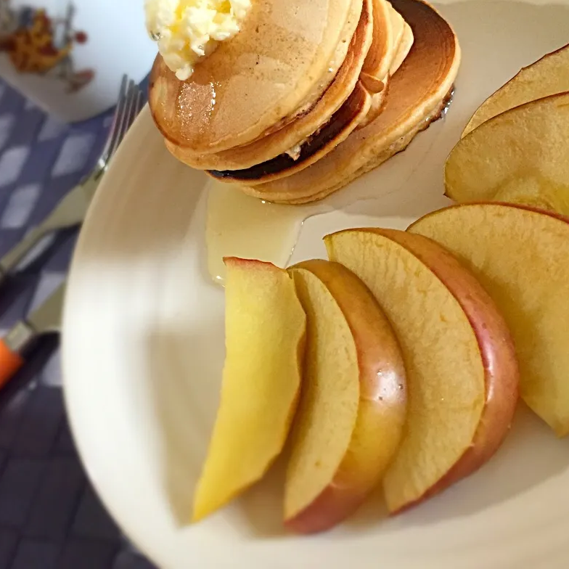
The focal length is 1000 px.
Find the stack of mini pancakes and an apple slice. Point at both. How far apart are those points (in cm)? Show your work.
Stack of mini pancakes: pixel (308, 73), depth: about 25.5 cm
Apple slice: pixel (436, 358), depth: about 21.9 cm
Difference in the image plane: about 7.3 cm
Depth difference = 25.5 - 21.9 = 3.6 cm
Total distance = sqrt(difference in the image plane^2 + depth difference^2) = sqrt(7.3^2 + 3.6^2) = 8.1 cm
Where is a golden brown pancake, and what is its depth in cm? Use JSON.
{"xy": [269, 41], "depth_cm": 26.0}
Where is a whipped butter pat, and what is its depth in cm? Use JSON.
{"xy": [199, 13], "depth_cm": 26.0}
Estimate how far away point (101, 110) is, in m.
0.353
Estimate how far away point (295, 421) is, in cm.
23.7
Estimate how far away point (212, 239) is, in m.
0.296
